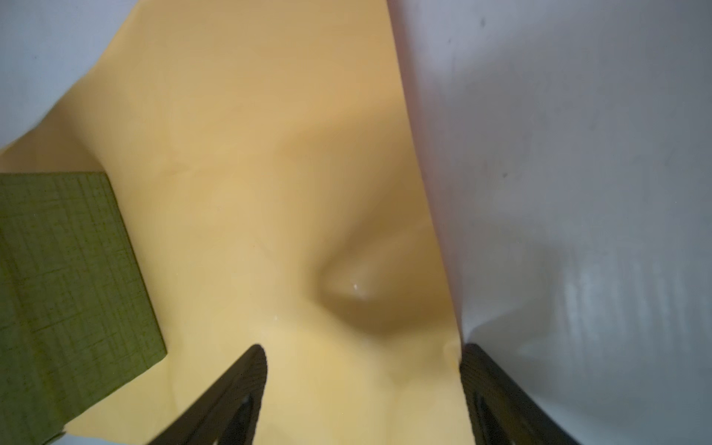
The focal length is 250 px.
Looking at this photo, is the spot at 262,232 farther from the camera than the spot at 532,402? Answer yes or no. yes
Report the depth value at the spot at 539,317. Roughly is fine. 84 mm
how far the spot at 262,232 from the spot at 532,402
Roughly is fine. 112 mm
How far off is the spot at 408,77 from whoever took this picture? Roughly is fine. 84 mm
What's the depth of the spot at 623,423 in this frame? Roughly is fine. 80 mm
